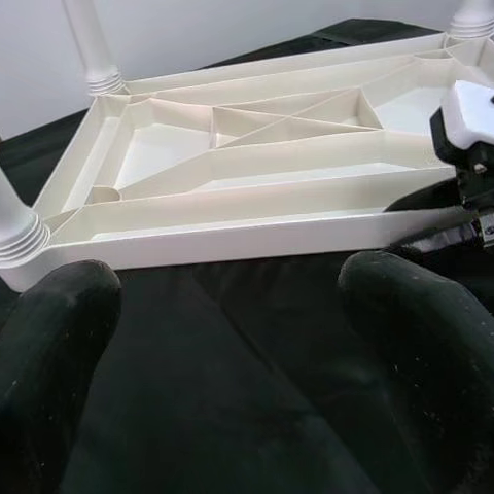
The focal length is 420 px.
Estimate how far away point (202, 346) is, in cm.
25.3
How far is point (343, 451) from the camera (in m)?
0.20
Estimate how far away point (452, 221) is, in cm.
24.5
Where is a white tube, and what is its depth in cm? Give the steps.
Position in the image: (104, 79)
Opposite edges: (78, 49), (105, 41)
Apparent size = sqrt((105 - 78)^2 + (49 - 41)^2) = 28 px
True size: about 3.3 cm
Distance from the camera = focal length * true size / apparent size = 420 * 3.3 / 28 = 49.5 cm
